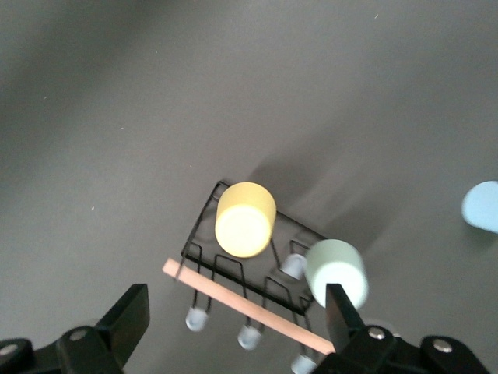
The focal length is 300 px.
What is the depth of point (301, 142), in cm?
44.5
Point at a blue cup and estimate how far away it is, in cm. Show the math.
Pixel: (482, 206)
Endpoints: (479, 183), (479, 228)
Apparent span = 228 - 183 = 45 px
Actual span ≈ 7.0 cm
Distance from the camera = focal length × actual span / apparent span = 300 × 7.0 / 45 = 46.7 cm
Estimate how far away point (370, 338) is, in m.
0.102
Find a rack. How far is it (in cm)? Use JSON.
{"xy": [199, 243], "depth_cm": 46.9}
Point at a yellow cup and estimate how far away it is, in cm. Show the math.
Pixel: (245, 221)
Endpoints: (215, 215), (273, 224)
Apparent span = √((273 - 215)² + (224 - 215)²) = 59 px
Actual span ≈ 6.0 cm
Distance from the camera = focal length × actual span / apparent span = 300 × 6.0 / 59 = 30.5 cm
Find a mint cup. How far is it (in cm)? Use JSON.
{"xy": [336, 273], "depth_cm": 32.0}
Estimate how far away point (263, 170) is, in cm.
45.1
